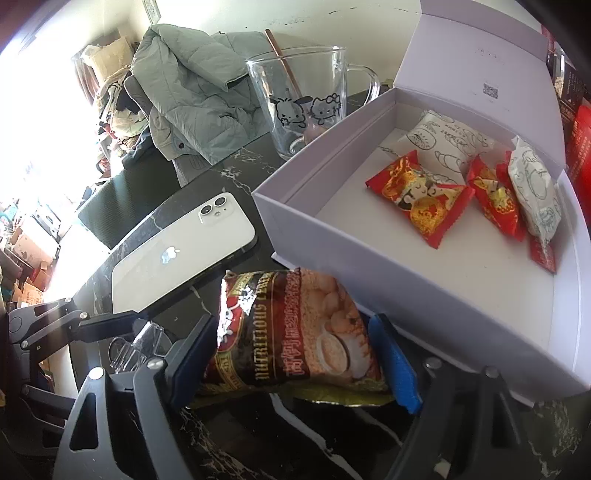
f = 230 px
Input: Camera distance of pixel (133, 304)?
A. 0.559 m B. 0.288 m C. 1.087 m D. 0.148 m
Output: D
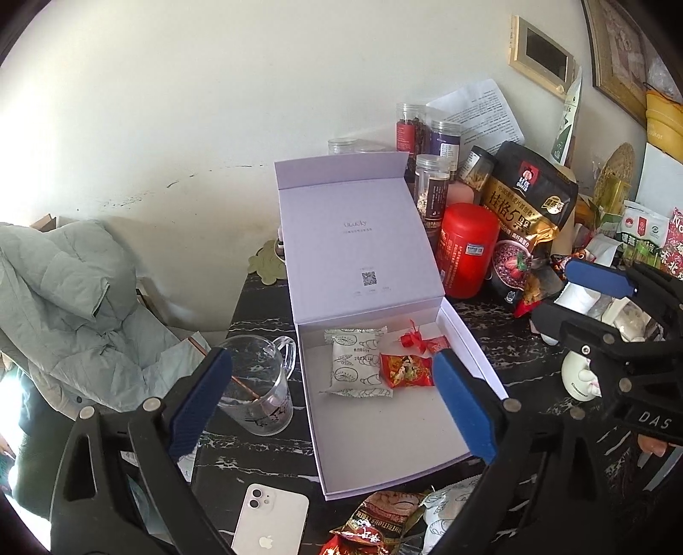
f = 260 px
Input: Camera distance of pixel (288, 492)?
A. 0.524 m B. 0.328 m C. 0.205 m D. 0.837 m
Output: C
